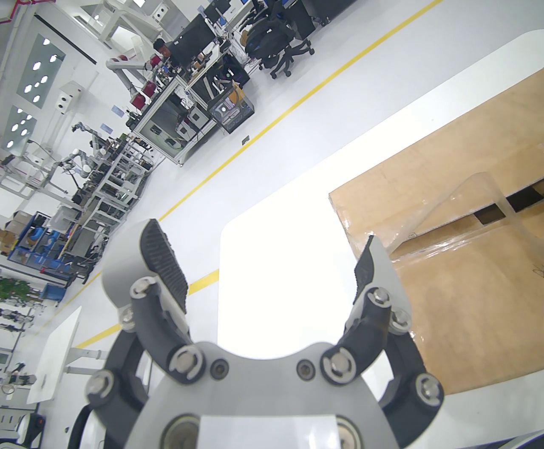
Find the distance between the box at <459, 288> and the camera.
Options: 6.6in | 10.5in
6.6in
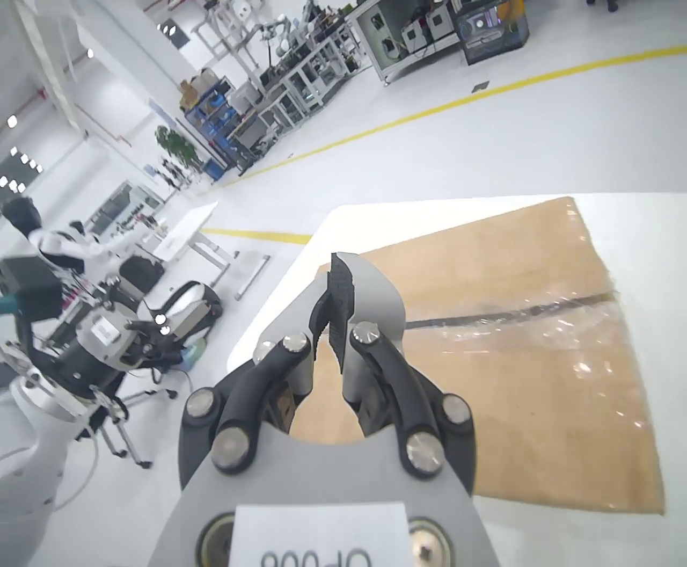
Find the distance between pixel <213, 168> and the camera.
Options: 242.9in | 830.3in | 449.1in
242.9in
